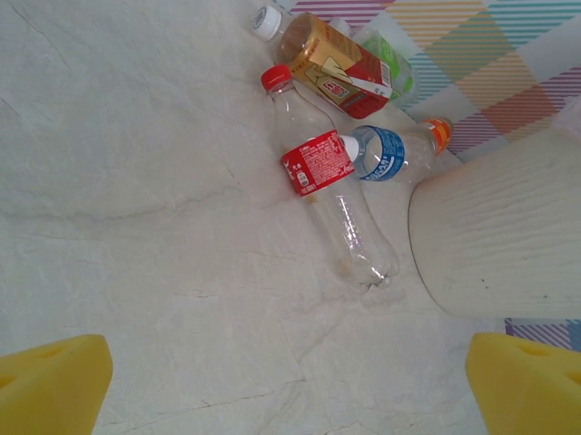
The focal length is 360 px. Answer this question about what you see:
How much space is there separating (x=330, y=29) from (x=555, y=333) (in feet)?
2.124

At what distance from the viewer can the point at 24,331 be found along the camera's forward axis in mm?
205

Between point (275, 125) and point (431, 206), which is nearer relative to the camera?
point (275, 125)

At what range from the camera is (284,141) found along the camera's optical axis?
1.176ft

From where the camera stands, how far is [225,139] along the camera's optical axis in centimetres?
33.6

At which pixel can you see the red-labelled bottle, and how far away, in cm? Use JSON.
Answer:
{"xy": [320, 164], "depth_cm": 33.4}

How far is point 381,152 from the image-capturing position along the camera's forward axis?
39.6 centimetres

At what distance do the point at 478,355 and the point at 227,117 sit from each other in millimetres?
306

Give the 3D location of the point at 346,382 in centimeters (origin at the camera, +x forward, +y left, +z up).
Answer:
(35.5, -6.1, -16.5)

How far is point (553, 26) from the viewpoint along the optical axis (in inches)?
17.82

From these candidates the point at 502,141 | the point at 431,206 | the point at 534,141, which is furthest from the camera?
the point at 502,141

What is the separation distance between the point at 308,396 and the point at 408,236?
0.271 m

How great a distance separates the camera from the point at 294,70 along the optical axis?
1.276 ft

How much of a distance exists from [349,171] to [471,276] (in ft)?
0.756

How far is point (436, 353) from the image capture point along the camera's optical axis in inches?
18.56

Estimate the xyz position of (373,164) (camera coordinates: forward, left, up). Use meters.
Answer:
(0.402, -0.099, 0.061)

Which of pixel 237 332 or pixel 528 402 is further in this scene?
pixel 237 332

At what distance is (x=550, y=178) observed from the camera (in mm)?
369
